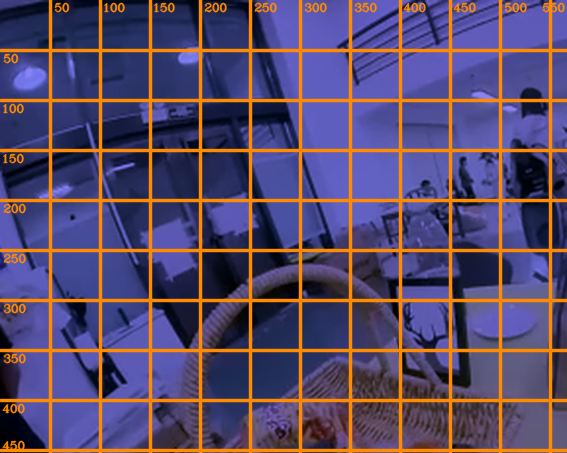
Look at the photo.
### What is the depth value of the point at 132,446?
approximately 1.48 m

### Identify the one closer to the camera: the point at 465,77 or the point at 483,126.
the point at 465,77

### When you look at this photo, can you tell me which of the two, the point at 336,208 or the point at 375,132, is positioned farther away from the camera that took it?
the point at 375,132

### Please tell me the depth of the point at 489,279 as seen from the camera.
approximately 0.96 m

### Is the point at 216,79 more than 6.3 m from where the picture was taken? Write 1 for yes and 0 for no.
0

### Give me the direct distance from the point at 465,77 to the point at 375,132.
approximately 1.76 m

